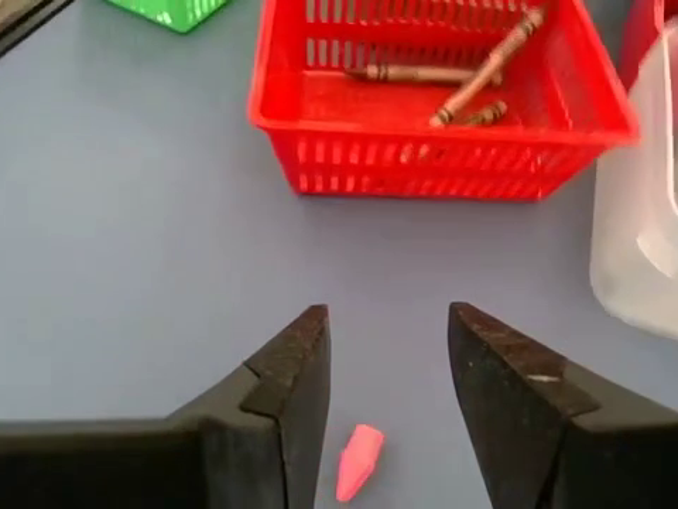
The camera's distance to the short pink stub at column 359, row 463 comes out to 156 millimeters.
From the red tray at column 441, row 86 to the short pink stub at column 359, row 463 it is 206 millimeters.
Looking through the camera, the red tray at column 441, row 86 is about 264 millimeters away.
